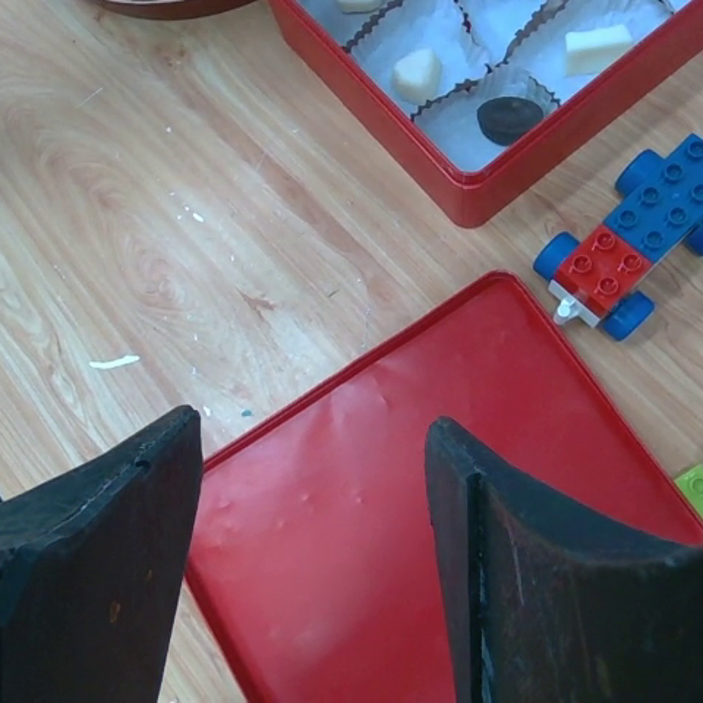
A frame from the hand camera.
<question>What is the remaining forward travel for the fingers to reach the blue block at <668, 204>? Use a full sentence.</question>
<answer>Only counting the approach direction, the blue block at <668, 204> is forward of the fingertip plane by 17 centimetres.</answer>
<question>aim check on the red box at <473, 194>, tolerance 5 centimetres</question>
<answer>no</answer>
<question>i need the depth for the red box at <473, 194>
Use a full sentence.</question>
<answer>The image puts the red box at <473, 194> at a depth of 32 centimetres.</answer>
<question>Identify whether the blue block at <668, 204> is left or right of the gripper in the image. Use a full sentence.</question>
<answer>The blue block at <668, 204> lies to the gripper's right.</answer>
